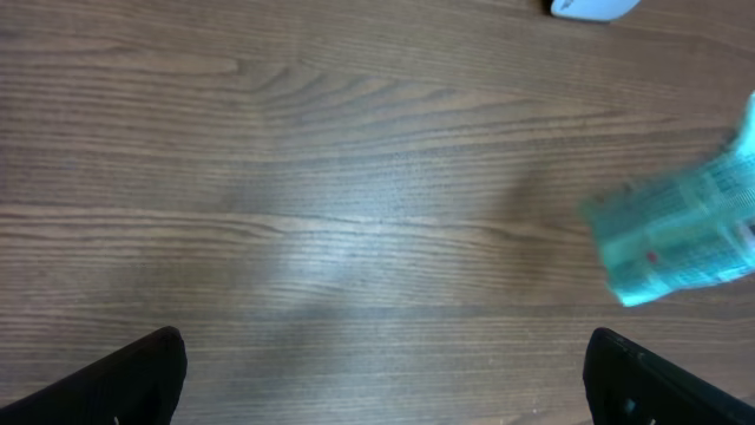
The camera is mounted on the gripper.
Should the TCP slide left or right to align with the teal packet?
Right.

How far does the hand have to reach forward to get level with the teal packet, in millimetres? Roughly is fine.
124 mm.

